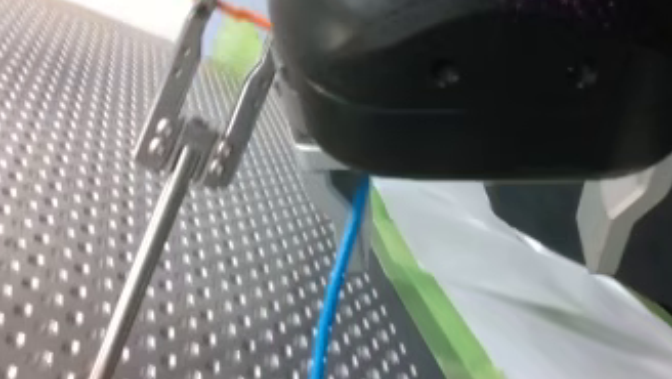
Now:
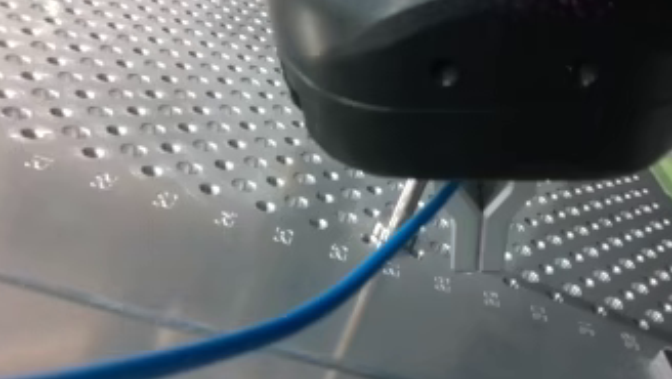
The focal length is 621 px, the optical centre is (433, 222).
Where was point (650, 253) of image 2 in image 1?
[365, 352]
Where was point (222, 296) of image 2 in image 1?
out of view
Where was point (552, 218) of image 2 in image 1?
[272, 334]
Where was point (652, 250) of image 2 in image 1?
[367, 349]
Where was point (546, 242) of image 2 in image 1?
[262, 366]
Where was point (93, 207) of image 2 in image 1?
out of view
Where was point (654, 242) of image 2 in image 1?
[370, 339]
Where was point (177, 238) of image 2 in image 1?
out of view
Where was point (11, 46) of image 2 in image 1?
out of view
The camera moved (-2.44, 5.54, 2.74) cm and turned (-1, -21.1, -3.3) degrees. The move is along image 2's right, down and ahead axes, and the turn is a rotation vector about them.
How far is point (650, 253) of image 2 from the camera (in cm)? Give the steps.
Same point in image 1: (365, 352)
Lens distortion: small
Corrected for the turn = (365, 352) rotated by (1, 21.1, 3.3) degrees = (590, 346)
Parallax in y = 346 - 253 = 93 px
Pixels from centre = 346 - 222 = 124 px
Depth = (focal length * move down - pixels from centre * move ahead) / parallax = (621 * 5.54 - 124 * 2.74) / 93 = (3440.34 - 339.76) / 93 = 3100.58 / 93 = 33.3 cm
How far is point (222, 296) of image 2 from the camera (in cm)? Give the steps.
Same point in image 1: out of view, so can't triangulate
Estimated depth: about 18.1 cm
